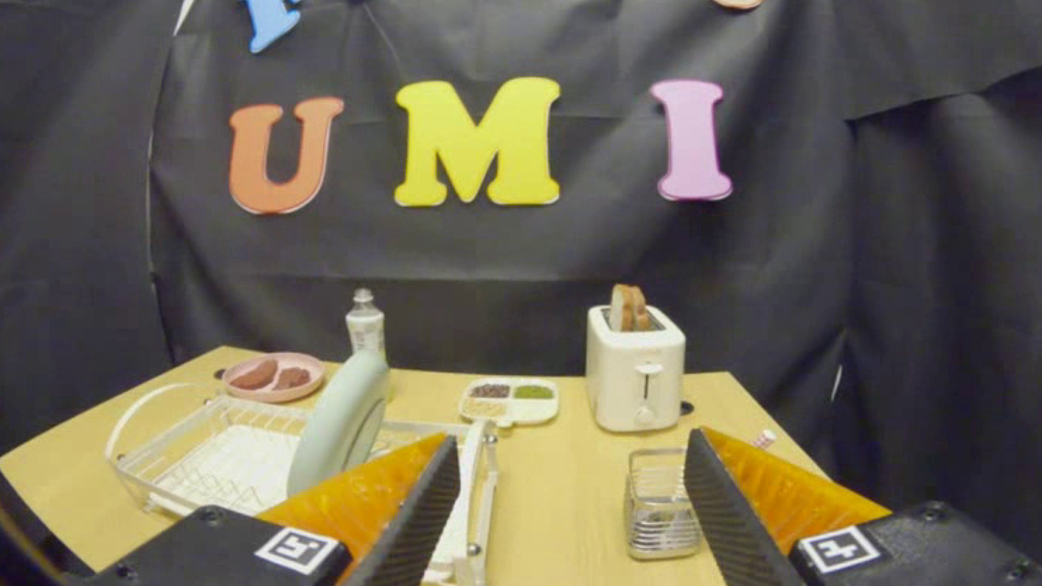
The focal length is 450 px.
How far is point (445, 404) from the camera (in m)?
0.674
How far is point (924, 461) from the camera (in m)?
0.590
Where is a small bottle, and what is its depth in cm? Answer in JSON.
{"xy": [363, 318], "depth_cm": 64.2}
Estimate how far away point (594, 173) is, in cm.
90.6
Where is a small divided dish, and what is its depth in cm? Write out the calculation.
Location: (506, 399)
Endpoints: (459, 402), (558, 402)
Span in pixels = 558 − 459 = 99 px
True span ≈ 15.6 cm
Depth = focal length × true span ÷ span in pixels = 450 × 15.6 ÷ 99 = 70.9 cm
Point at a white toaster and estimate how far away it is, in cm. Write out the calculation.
Location: (631, 357)
Endpoints: (587, 367), (683, 370)
Span in pixels = √((683 − 587)² + (370 − 367)²) = 96 px
True span ≈ 13.2 cm
Depth = focal length × true span ÷ span in pixels = 450 × 13.2 ÷ 96 = 61.9 cm
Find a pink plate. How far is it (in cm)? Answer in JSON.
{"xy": [294, 360], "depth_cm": 73.7}
